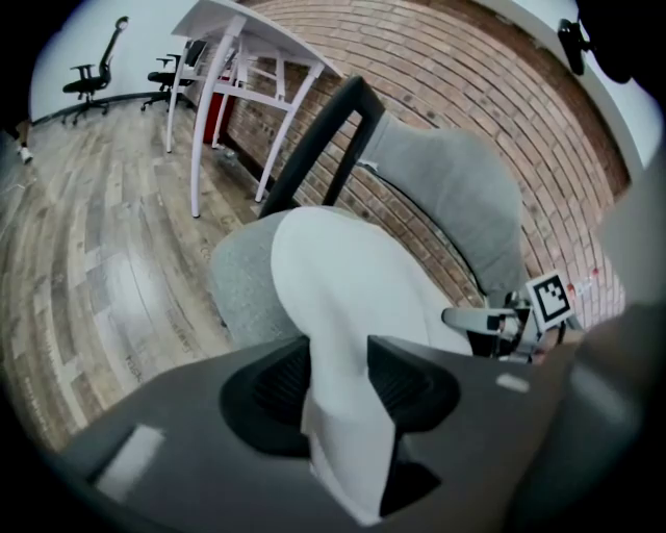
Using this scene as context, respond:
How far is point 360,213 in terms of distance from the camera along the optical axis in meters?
0.693

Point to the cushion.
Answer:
[355, 281]

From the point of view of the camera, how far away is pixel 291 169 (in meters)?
0.179

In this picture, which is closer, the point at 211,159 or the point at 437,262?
the point at 437,262

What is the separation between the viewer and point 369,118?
190 mm

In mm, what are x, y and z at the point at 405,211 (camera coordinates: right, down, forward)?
(290, -206, 588)

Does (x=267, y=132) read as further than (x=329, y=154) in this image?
Yes

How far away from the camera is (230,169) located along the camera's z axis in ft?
2.762

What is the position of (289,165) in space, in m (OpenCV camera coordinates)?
(-0.056, -0.124, 0.177)

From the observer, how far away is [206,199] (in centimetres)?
63.0

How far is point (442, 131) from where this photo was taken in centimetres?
25.8

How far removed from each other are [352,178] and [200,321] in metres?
0.794

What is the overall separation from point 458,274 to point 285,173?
2.384 ft

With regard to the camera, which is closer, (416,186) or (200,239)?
(416,186)

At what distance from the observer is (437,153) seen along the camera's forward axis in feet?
0.927

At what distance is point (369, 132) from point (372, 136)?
0.048ft

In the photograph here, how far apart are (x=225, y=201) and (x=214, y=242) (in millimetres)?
279

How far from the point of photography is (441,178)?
0.314 metres
